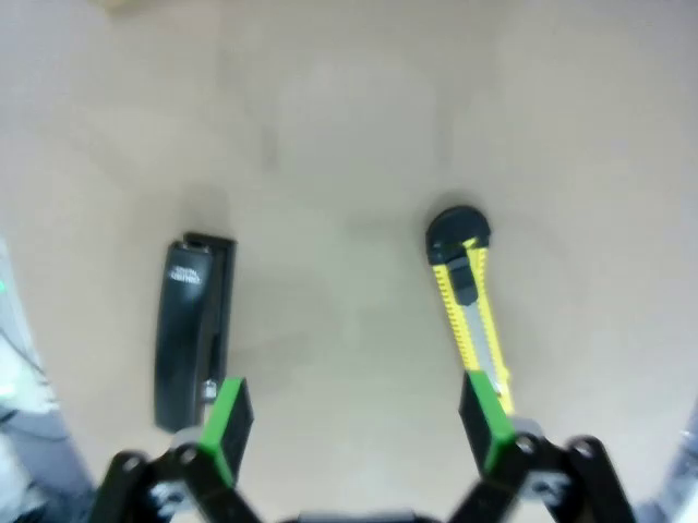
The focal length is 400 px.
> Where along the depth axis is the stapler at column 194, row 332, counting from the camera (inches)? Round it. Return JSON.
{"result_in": 8}
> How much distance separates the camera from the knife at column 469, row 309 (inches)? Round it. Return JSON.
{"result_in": 9}
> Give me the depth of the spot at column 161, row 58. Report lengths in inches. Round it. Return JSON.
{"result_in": 8}
